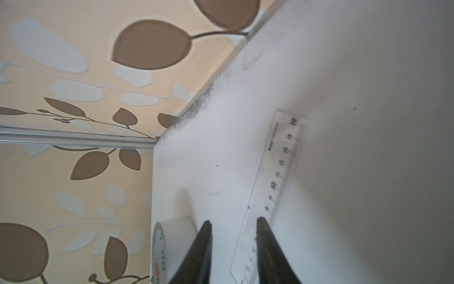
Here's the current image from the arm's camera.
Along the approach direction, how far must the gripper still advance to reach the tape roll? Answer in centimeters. approx. 8.0 centimeters
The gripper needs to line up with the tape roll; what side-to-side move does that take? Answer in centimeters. left: 7.8 centimeters
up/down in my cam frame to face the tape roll down
